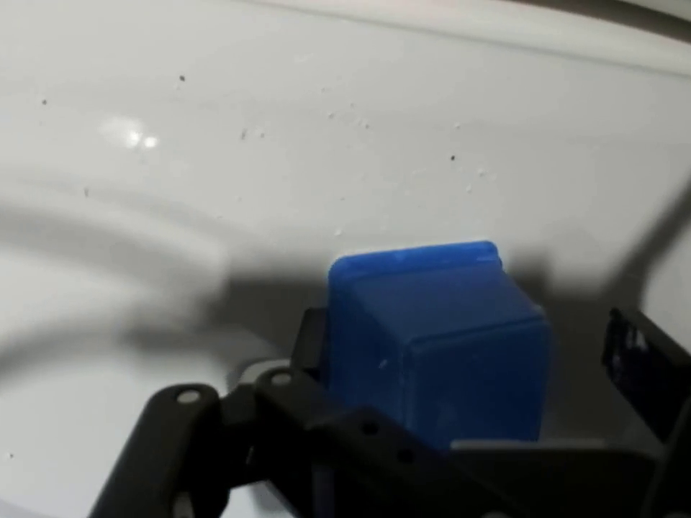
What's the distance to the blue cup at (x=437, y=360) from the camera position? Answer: Roughly 13.2 cm from the viewpoint.
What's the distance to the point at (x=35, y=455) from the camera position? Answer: Roughly 15.6 cm from the viewpoint.
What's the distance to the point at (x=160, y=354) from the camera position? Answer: Roughly 15.8 cm from the viewpoint.
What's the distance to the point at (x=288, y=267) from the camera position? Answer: Roughly 16.3 cm from the viewpoint.
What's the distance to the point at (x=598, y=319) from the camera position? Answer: Roughly 21.3 cm from the viewpoint.
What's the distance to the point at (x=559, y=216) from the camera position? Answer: Roughly 19.1 cm from the viewpoint.
